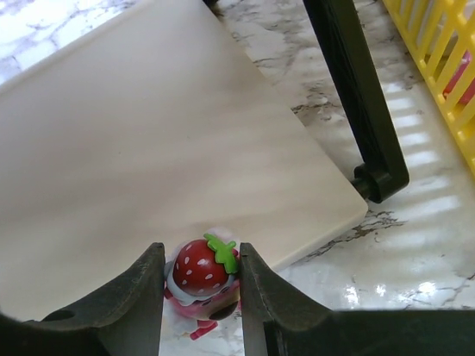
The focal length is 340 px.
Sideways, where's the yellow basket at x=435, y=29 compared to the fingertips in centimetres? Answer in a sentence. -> Lining my fingers up with the yellow basket takes a sideways move of 14.0 cm right.
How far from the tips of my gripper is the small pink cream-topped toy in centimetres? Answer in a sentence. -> The separation between the fingertips and the small pink cream-topped toy measures 2.2 cm.
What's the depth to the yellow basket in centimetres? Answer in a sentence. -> In camera coordinates, the yellow basket has a depth of 20.2 cm.
